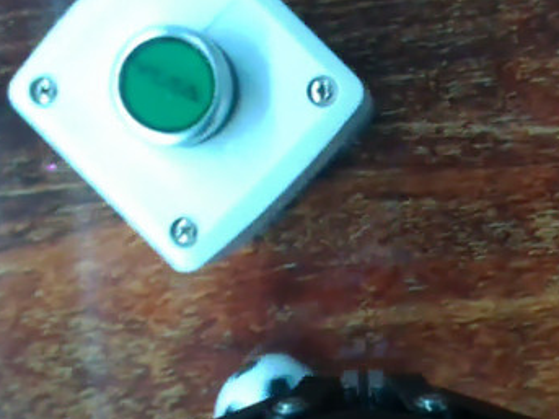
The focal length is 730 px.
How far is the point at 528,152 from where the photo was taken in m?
0.253

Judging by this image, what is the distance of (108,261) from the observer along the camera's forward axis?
28.1 centimetres

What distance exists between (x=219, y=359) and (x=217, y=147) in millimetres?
108

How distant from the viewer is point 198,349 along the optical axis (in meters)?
0.277

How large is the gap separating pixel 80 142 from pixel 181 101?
1.32 inches

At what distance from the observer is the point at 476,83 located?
25.5 cm

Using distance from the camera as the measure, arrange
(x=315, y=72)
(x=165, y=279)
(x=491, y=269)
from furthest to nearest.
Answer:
(x=165, y=279) → (x=491, y=269) → (x=315, y=72)

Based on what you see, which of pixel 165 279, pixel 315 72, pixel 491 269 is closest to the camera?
pixel 315 72

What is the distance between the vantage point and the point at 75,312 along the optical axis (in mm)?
284

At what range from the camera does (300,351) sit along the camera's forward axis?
27.1 centimetres

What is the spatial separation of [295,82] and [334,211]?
0.274 ft

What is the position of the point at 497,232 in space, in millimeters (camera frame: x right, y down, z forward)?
(78, 8, 256)

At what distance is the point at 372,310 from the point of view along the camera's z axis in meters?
0.266

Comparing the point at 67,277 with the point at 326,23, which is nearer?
the point at 326,23

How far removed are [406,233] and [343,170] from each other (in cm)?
3.2

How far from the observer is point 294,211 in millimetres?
268

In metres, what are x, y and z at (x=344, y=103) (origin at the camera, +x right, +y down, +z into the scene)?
(0.017, -0.028, 0.191)

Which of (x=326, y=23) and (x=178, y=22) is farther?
(x=326, y=23)

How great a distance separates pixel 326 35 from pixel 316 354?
0.379 ft

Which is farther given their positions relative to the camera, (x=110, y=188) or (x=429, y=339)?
(x=429, y=339)

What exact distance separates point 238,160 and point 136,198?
0.029 m

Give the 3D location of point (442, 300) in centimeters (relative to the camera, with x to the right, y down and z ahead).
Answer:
(5.8, 3.3, 26.1)

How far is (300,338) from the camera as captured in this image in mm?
271
